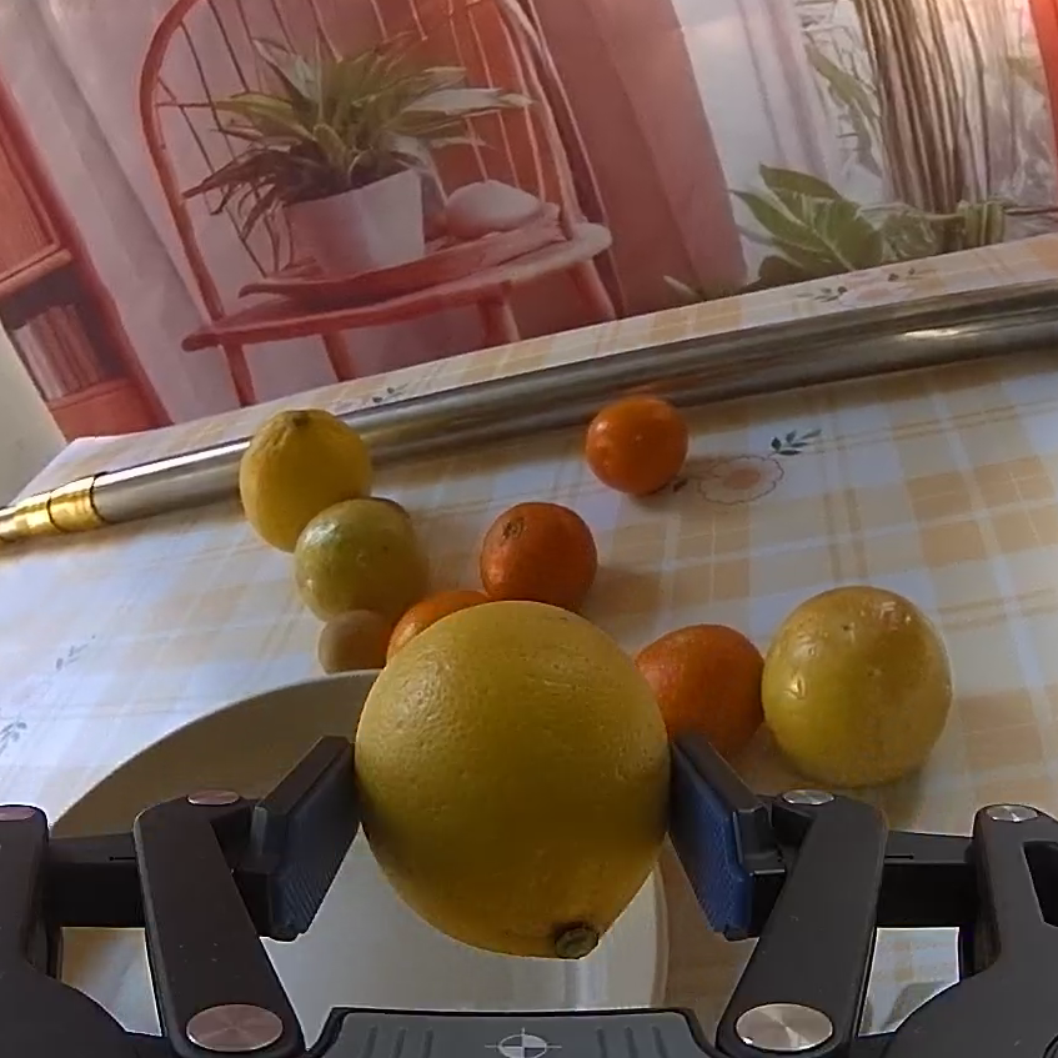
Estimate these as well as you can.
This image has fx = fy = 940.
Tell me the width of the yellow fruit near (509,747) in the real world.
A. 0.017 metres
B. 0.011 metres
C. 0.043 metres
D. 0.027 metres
C
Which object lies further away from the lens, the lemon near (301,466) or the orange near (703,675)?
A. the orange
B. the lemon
B
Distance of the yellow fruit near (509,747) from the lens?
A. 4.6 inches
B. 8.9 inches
A
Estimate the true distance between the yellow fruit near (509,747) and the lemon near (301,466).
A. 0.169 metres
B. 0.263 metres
B
